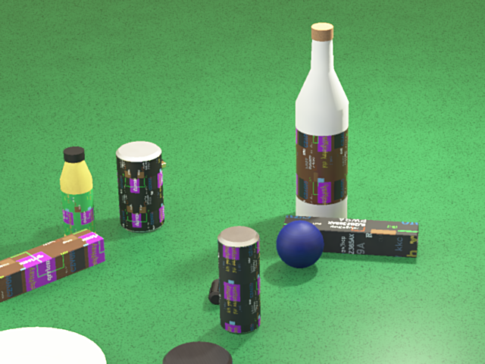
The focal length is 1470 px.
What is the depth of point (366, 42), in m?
2.89
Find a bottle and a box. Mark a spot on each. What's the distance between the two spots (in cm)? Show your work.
Bottle: at (76, 192), depth ≈ 209.1 cm
Box: at (365, 236), depth ≈ 207.8 cm
Difference across the image ≈ 41.4 cm
Depth difference = 209.1 - 207.8 = 1.3 cm
Total distance = sqrt(difference across the image^2 + depth difference^2) = sqrt(41.4^2 + 1.3^2) = 41.4 cm
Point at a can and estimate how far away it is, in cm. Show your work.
Pixel: (140, 186)
Opposite edges: (137, 142), (143, 232)
Size in the image = sqrt((143 - 137)^2 + (232 - 142)^2) = 90 px
Physical size ≈ 13.2 cm
Depth = focal length * physical size / size in the image = 1470 * 13.2 / 90 = 215.6 cm
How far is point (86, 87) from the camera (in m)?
2.70
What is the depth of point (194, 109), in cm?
259.3
